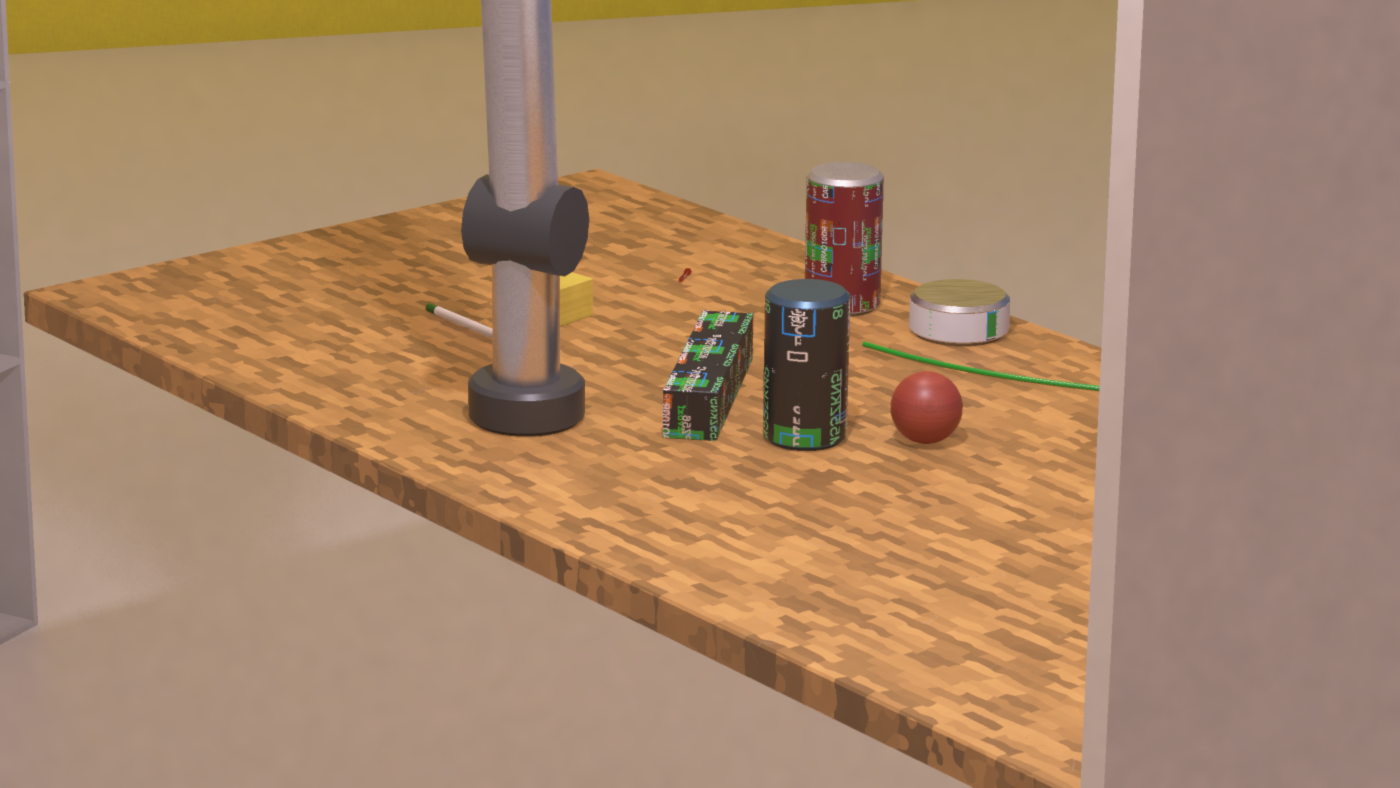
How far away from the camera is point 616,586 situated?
105.89 inches

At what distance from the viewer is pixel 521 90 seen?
287.0cm

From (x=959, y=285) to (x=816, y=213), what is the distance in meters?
0.137

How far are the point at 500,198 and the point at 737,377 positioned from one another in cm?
26.7

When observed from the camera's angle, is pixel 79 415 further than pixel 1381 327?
Yes

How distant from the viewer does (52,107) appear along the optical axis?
6.205 meters

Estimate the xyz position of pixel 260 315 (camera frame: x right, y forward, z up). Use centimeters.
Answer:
(-37.7, 323.3, 6.7)

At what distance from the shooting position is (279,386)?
3061 millimetres

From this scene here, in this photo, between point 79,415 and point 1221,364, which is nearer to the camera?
point 1221,364

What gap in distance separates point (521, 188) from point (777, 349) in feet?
0.764

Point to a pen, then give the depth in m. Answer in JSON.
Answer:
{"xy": [459, 320], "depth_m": 3.209}

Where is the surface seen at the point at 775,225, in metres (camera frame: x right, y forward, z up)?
(0.112, 5.617, 0.251)

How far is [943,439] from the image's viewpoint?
294.1cm

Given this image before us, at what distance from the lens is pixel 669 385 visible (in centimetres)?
295.0

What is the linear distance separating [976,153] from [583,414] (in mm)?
3086

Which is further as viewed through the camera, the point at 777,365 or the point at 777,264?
the point at 777,264

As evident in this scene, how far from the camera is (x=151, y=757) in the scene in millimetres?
3839

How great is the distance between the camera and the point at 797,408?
2916 millimetres
